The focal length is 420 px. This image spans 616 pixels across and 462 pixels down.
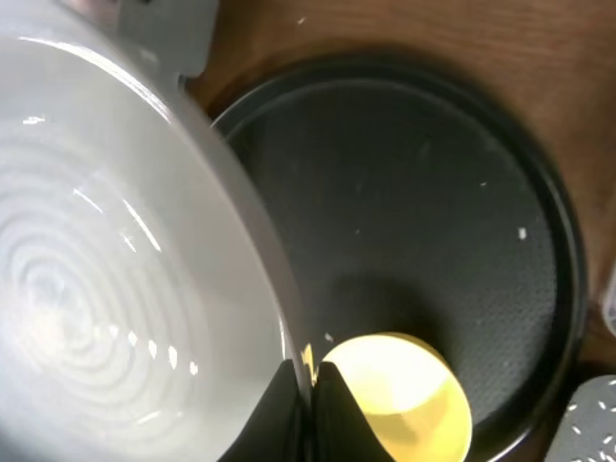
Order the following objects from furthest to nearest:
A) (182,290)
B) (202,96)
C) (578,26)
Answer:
(202,96), (578,26), (182,290)

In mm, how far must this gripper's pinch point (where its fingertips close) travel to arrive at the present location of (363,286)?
265

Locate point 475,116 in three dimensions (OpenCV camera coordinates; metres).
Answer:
(0.124, -0.085, 0.308)

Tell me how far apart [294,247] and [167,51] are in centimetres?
20.1

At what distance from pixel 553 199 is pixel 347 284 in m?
0.169

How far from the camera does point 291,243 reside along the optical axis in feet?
1.236

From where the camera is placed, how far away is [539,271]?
0.996 ft

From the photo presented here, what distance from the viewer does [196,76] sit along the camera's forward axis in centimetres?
39.4

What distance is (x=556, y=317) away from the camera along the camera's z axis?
30.0 cm

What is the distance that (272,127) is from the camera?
373mm

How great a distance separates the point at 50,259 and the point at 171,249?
52mm

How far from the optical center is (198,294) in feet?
0.433

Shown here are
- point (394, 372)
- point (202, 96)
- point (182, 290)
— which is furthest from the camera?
point (202, 96)

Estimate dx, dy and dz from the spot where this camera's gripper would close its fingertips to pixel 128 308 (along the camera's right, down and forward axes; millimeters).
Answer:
(-61, -8, 48)

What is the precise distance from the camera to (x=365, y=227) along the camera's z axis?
35.0 centimetres

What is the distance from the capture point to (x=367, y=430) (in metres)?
0.064

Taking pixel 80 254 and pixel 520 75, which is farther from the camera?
pixel 520 75

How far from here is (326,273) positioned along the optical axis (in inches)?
14.42

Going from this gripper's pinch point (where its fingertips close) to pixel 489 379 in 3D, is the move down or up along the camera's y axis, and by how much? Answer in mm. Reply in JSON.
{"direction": "down", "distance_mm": 81}

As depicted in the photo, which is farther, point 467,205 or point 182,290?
point 467,205

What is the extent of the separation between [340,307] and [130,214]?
254 mm

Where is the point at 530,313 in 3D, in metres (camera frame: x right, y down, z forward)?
(0.166, 0.062, 0.308)

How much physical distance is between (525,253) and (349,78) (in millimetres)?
193

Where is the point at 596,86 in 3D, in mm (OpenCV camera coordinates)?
(199, -100, 285)

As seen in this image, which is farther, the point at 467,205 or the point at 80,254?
the point at 467,205

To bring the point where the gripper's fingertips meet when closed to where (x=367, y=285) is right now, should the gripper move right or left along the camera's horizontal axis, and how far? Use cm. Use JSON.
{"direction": "right", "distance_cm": 5.1}

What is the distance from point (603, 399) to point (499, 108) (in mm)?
223
